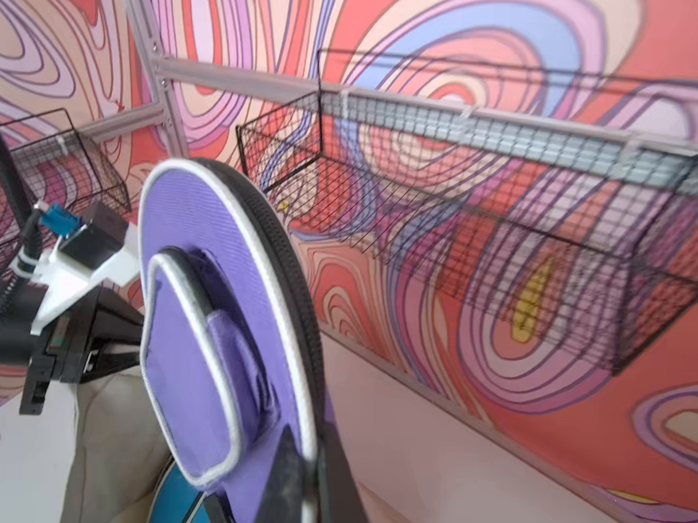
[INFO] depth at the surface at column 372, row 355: 70.9 cm
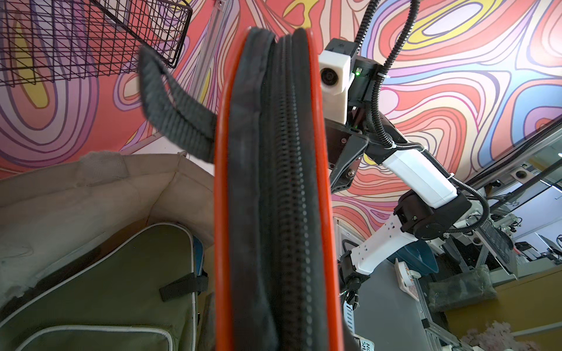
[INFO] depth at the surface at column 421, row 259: 93.4 cm
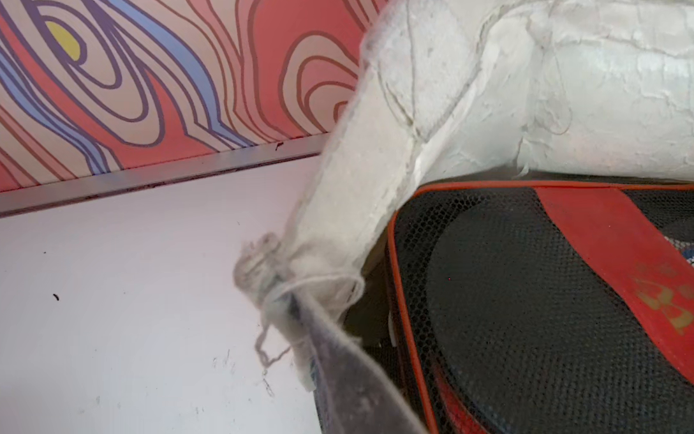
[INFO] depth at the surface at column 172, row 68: 42.1 cm
